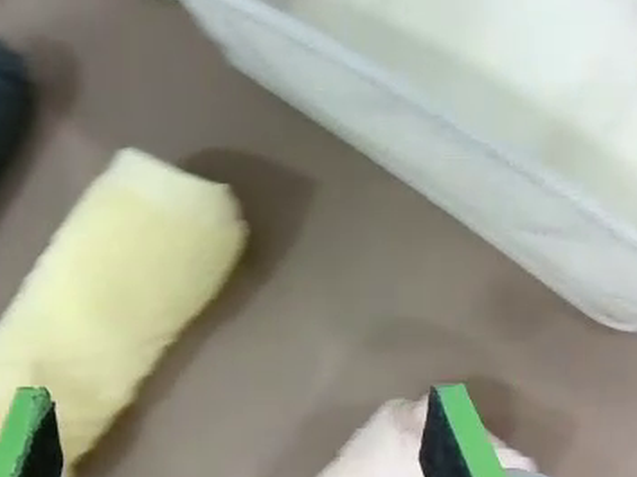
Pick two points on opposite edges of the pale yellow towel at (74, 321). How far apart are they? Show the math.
Real size ≈ 8.1 cm
Endpoints: (23, 285), (147, 374)
Size in the image = √((147 − 23)² + (374 − 285)²) = 153 px
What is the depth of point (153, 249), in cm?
30.1
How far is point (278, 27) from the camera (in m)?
0.228
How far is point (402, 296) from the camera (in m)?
0.322
